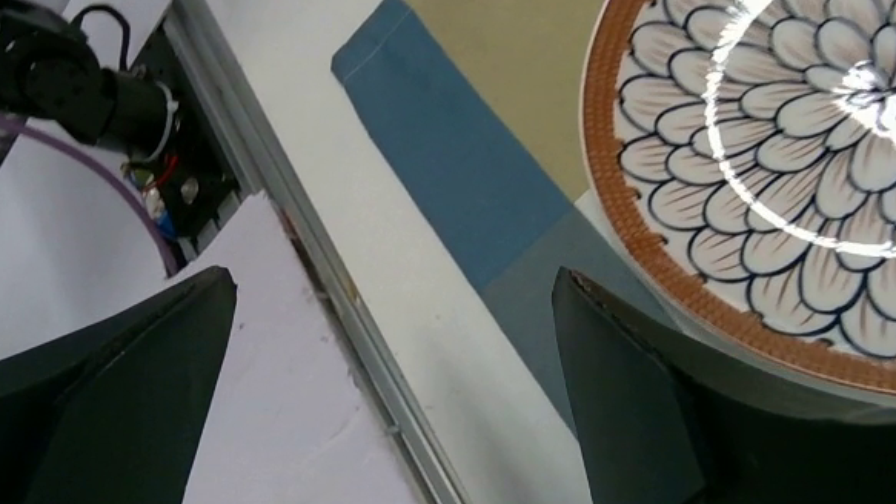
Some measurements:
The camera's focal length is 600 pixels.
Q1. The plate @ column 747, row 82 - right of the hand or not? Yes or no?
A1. Yes.

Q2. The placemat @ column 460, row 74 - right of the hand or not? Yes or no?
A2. Yes.

